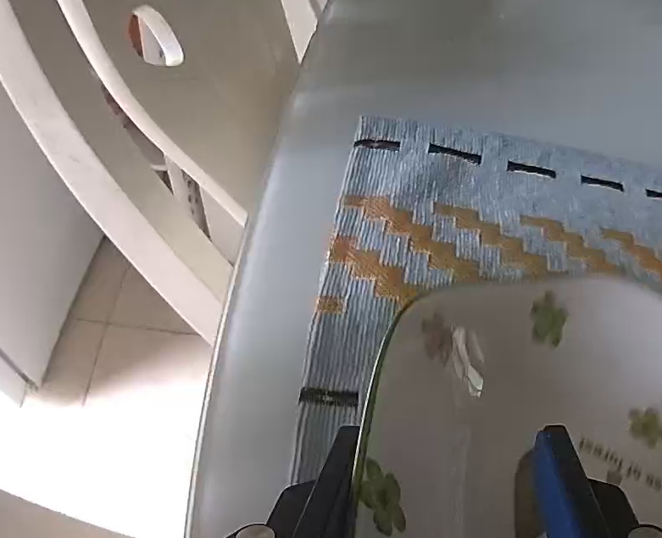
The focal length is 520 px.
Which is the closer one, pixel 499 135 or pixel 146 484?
pixel 499 135

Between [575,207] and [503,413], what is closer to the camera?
[503,413]

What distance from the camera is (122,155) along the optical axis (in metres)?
0.224

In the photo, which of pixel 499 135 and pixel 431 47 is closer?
pixel 499 135

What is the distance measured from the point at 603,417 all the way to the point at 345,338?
90 mm

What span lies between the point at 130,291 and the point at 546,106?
0.909m

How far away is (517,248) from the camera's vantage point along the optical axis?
199mm

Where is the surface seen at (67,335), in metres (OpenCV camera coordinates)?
(-0.531, 0.117, 0.935)

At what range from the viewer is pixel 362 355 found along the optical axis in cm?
17.1

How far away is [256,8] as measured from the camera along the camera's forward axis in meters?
0.370

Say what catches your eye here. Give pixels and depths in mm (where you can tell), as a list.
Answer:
- white glass table (542,21)
- blue placemat (542,214): 211 mm

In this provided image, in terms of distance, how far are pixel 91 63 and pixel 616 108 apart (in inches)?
11.23

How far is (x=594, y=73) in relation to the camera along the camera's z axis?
292mm

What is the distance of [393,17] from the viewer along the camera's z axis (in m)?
0.314

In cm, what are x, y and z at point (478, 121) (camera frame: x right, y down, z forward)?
(7.2, -7.5, 24.8)

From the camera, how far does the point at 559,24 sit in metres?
0.331

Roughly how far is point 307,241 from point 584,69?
0.229 m

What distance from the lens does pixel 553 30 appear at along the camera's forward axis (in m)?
0.323
